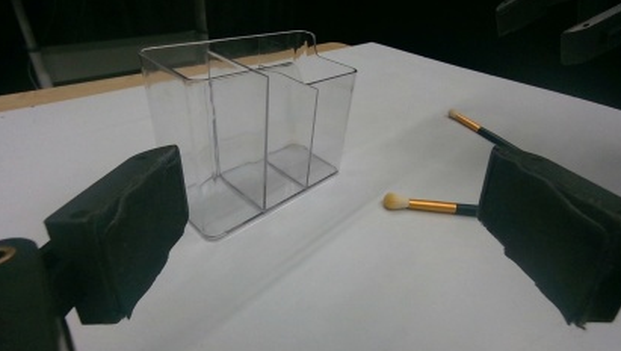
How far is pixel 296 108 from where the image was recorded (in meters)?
0.199

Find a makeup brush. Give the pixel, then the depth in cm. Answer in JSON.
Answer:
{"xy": [425, 205], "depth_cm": 24.3}

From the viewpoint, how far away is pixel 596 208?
6.1 cm

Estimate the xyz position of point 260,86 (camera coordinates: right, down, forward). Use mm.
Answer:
(-26, -46, 171)

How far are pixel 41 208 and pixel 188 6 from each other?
6.715 feet

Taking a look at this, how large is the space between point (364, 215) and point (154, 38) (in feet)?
5.838

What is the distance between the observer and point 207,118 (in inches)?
6.19

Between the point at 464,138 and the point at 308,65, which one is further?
the point at 464,138

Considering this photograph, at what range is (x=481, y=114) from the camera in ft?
1.360

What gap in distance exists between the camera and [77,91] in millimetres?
411

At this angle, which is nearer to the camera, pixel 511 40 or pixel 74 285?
pixel 74 285

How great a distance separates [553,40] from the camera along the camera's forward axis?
0.803m

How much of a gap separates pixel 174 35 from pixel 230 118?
1.820m

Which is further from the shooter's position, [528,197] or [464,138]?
[464,138]

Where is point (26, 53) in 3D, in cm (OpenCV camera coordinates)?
(-111.8, -48.0, 128.3)

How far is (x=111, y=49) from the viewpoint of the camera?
60.14 inches

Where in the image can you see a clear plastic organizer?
(248, 135)

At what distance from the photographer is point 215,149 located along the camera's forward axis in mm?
169

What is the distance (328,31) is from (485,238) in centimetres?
139.9
